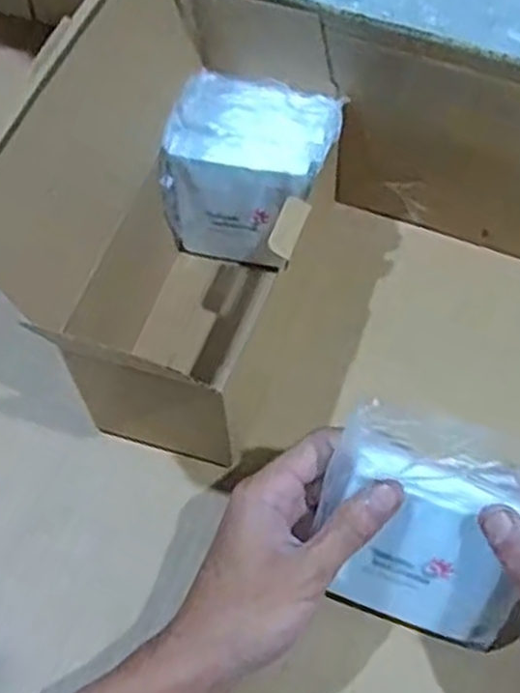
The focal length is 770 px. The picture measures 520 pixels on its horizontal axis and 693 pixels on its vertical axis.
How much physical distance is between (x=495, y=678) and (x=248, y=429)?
0.643 ft

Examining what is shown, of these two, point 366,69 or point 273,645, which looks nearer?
point 273,645

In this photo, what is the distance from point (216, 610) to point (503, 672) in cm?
16.1

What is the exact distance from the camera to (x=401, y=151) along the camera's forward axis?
0.493m

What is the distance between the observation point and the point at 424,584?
0.379 meters

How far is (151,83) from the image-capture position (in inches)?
18.57

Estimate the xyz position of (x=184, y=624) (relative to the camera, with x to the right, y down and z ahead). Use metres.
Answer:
(-0.035, 0.130, 0.350)

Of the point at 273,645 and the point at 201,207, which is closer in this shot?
the point at 273,645

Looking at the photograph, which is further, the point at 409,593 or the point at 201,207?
the point at 201,207

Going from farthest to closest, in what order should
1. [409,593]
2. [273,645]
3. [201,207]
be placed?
1. [201,207]
2. [409,593]
3. [273,645]

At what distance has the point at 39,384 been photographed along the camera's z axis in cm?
49.1

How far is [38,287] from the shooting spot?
0.381 meters

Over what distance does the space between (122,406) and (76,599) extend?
0.111 m

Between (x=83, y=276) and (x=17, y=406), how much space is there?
122 mm

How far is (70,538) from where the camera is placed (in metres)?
0.448

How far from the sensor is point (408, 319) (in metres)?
0.516

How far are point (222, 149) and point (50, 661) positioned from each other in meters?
0.301

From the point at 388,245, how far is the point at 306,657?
0.285 meters

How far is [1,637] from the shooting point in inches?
16.43

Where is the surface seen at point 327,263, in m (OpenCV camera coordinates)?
(0.047, -0.056, 0.538)

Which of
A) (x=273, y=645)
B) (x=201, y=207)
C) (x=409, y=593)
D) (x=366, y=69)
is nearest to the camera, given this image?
(x=273, y=645)

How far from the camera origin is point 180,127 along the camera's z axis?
462 mm

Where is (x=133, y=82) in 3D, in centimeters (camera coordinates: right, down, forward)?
(-7.4, -15.3, 46.8)
